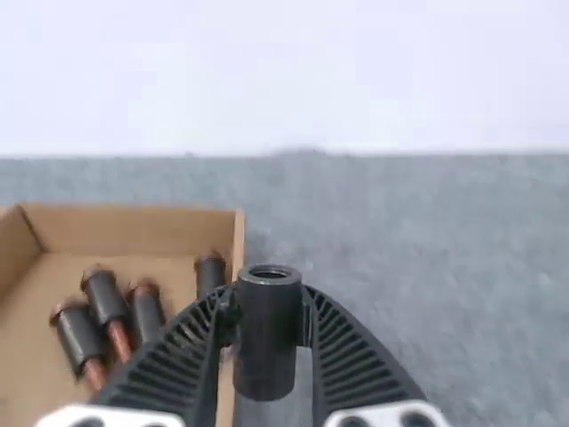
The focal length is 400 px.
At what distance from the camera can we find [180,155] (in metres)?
0.443

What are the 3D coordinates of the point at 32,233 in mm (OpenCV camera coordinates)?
(-180, 16, 293)

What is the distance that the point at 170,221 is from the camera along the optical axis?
29.1cm

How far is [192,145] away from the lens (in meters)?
0.437

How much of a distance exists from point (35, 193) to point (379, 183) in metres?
0.338

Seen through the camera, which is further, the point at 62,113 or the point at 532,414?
the point at 62,113

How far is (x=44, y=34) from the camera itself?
0.367 meters

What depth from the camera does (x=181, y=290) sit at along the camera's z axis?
275mm

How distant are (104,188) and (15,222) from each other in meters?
0.122

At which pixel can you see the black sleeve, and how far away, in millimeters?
[268,342], 113 millimeters

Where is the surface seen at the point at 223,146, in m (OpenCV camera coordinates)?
(-0.062, -0.070, 0.439)

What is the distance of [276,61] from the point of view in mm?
392

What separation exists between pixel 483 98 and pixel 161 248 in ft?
1.236

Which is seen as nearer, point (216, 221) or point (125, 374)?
point (125, 374)

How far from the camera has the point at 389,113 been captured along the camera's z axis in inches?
17.21

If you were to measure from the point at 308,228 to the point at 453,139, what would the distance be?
237mm

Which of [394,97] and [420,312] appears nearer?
[420,312]

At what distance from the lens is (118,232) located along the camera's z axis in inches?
11.60
